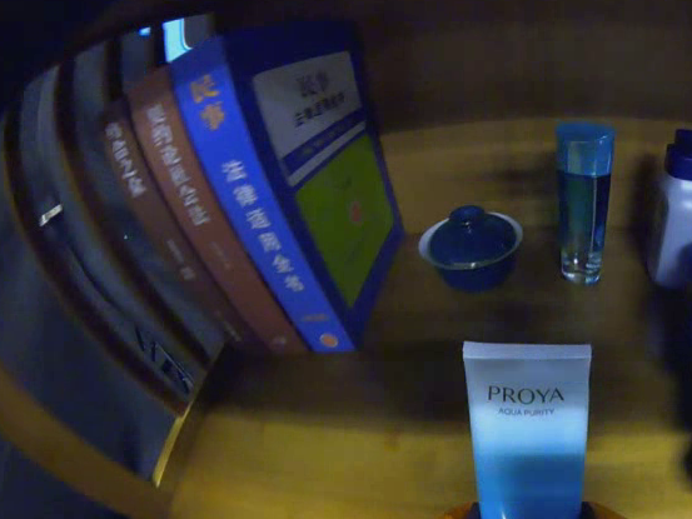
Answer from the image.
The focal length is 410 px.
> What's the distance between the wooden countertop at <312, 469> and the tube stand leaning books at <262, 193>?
~184 millimetres
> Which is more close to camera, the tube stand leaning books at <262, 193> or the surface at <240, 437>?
the tube stand leaning books at <262, 193>
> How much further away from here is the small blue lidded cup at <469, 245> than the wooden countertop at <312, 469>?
~52 millimetres
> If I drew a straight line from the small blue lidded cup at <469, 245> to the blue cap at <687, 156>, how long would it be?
~162 millimetres
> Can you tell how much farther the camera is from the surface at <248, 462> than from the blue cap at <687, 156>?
~63 millimetres
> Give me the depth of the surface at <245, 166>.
~219 millimetres
